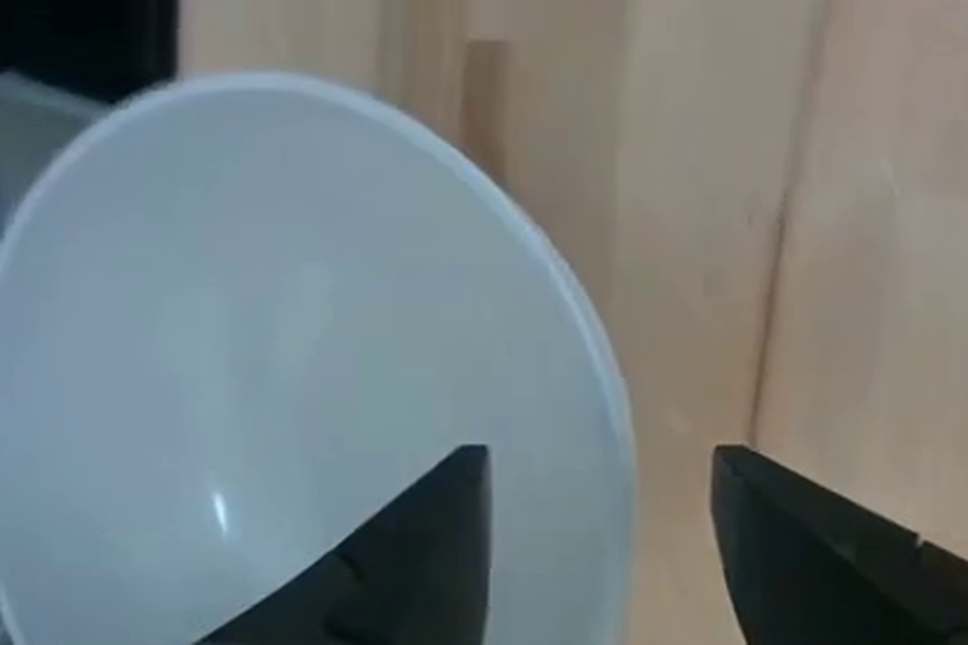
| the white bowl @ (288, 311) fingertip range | 0.103 metres |
